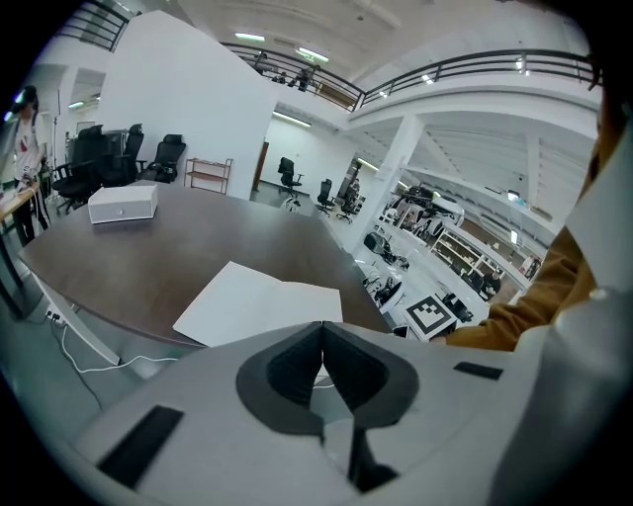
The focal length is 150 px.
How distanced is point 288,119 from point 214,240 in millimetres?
5337

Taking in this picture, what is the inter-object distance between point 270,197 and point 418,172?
3488 mm

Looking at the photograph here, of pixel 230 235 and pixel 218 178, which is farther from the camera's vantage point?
pixel 218 178

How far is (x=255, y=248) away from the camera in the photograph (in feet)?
1.545

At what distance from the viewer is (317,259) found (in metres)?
0.565

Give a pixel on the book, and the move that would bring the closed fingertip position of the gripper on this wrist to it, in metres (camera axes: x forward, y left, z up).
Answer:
(263,300), offset (0.210, 0.132, -0.063)

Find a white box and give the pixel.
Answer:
(123,204)

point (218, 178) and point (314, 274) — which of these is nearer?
point (314, 274)

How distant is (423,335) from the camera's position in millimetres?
152

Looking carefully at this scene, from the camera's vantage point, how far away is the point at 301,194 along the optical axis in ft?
16.999

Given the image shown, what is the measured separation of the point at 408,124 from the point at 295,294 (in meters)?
2.767

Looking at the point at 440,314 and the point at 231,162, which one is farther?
the point at 231,162

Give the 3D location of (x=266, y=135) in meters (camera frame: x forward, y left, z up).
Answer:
(3.912, 1.625, 3.630)

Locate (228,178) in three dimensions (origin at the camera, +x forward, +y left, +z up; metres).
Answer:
(2.281, 1.582, 1.282)

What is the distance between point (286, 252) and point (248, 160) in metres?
2.592

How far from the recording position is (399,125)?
2.134 metres

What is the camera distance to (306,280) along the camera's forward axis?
0.437 m

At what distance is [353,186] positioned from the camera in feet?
16.538

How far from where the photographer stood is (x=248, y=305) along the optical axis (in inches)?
11.56
